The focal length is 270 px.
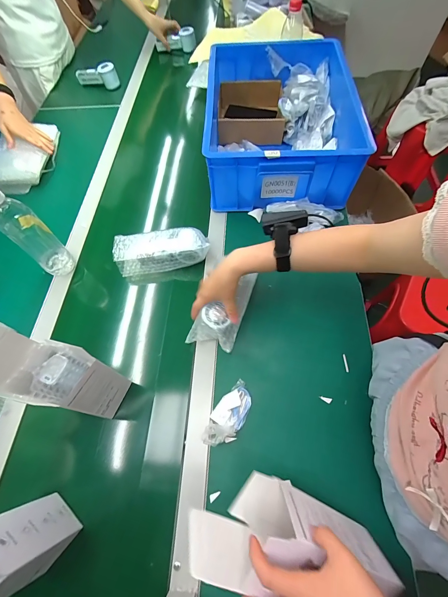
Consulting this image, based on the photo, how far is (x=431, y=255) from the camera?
0.25 meters

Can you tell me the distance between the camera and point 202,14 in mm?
1484

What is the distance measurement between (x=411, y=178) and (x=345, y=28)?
2.545 feet

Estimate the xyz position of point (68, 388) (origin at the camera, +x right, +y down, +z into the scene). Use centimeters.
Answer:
(-22.1, 12.7, 38.9)

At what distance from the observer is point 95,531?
2.250ft

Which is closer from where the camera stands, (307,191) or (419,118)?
(307,191)

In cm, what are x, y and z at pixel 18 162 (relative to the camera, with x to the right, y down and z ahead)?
(-51.1, -33.9, 68.4)

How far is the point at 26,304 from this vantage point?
74.9 cm

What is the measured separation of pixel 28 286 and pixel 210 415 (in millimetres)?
622

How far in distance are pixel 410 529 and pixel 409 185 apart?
1754mm

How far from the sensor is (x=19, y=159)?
26.82 inches

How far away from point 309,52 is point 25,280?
0.98 m

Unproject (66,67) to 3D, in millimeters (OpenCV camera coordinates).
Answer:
(-619, -904, 1074)

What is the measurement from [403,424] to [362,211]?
1303 millimetres

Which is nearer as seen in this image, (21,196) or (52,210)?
(21,196)

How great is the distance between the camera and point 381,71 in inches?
59.28

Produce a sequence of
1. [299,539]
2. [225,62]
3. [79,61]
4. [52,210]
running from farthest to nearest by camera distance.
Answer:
[79,61]
[52,210]
[225,62]
[299,539]

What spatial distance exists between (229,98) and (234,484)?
1.00 metres

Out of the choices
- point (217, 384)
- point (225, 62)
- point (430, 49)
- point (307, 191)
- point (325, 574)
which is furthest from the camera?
point (430, 49)

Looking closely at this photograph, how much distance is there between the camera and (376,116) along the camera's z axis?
142.6 centimetres

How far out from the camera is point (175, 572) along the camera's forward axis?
1.289 feet

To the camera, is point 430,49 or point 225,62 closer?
point 225,62

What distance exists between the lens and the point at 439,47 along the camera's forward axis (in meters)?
1.61
